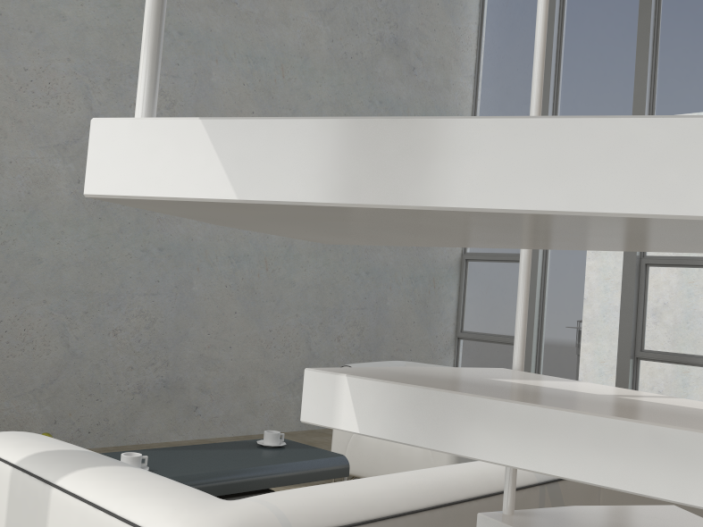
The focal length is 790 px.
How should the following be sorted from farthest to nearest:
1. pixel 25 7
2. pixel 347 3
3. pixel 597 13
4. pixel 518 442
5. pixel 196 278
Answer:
1. pixel 597 13
2. pixel 347 3
3. pixel 196 278
4. pixel 25 7
5. pixel 518 442

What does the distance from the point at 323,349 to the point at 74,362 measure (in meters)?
2.14

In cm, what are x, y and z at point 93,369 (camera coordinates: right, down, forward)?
(-165, 68, 508)

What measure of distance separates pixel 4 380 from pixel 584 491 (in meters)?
3.74

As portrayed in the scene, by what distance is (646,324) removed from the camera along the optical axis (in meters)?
6.46

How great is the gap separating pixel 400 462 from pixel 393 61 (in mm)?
3962

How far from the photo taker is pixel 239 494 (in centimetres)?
315

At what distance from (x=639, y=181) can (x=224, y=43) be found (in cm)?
560

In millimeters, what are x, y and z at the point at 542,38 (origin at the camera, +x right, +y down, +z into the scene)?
(273, -321, 1127)

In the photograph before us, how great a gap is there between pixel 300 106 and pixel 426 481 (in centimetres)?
493

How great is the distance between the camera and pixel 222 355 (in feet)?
19.0

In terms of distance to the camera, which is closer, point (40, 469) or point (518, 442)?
point (518, 442)

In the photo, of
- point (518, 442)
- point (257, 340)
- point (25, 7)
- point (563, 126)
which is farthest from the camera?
point (257, 340)

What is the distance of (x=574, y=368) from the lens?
688 cm

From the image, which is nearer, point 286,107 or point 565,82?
point 286,107

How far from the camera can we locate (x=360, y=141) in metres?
0.52

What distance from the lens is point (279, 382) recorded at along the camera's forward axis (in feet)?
20.3

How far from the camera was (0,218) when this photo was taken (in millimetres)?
4643

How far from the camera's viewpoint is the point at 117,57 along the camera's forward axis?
202 inches

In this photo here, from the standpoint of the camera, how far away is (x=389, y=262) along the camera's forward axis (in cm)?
704

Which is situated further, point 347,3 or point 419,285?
point 419,285

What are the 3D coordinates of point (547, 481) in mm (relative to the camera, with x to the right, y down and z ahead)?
(473, 527, 1912)

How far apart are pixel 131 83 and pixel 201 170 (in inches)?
196
